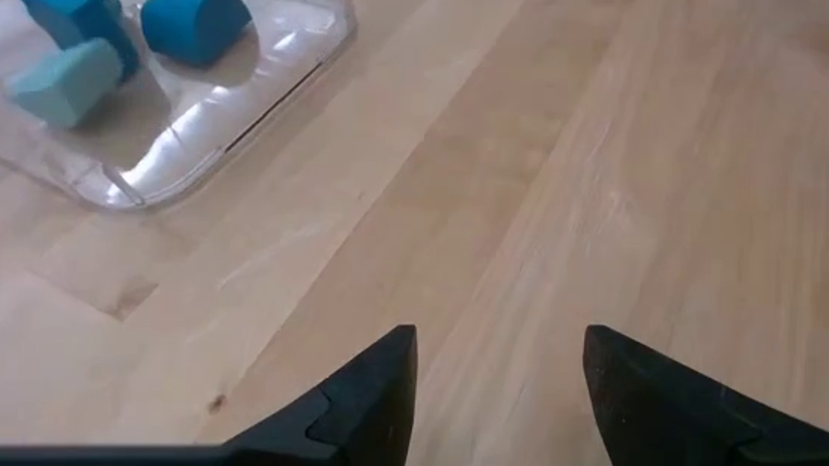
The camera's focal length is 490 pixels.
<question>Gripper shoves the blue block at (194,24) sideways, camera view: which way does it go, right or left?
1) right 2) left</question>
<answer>2)</answer>
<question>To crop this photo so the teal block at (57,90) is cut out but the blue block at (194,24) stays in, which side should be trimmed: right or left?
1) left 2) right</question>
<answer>1)</answer>
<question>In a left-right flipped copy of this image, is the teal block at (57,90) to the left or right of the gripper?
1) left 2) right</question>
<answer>2)</answer>
